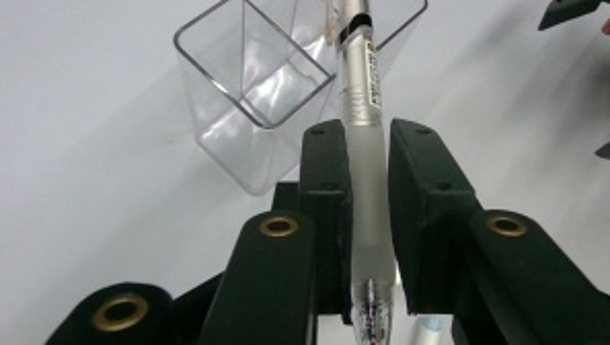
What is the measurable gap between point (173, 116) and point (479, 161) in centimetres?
21.3

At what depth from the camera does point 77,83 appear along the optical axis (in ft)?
0.966

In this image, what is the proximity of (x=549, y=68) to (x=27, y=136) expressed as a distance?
1.241 feet

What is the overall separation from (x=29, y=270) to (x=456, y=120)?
0.288 metres

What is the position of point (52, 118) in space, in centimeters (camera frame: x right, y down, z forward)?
(-15.5, -3.3, 28.5)

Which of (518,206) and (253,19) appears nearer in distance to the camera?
(253,19)

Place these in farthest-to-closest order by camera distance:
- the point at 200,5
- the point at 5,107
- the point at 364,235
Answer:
1. the point at 200,5
2. the point at 5,107
3. the point at 364,235

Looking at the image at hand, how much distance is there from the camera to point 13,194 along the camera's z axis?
26.7 centimetres

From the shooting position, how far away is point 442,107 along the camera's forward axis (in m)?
0.325

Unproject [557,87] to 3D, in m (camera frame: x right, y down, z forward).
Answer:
(0.204, -0.069, 0.346)

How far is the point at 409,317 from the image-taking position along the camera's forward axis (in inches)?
10.63

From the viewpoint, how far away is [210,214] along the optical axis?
0.277 meters

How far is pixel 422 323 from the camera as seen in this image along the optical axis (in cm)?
26.9

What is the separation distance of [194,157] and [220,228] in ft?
0.163

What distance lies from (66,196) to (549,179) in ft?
1.058

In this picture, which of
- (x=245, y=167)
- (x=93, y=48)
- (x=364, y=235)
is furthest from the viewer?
(x=93, y=48)

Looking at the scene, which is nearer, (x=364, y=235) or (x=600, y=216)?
(x=364, y=235)

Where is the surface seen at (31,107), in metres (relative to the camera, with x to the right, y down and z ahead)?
(-0.167, -0.040, 0.285)

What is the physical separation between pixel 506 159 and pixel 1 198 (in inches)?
12.82

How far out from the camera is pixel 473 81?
1.104ft

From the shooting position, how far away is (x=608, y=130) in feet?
1.110

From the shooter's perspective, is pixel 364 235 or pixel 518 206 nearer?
pixel 364 235

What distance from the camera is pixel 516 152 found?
0.320m
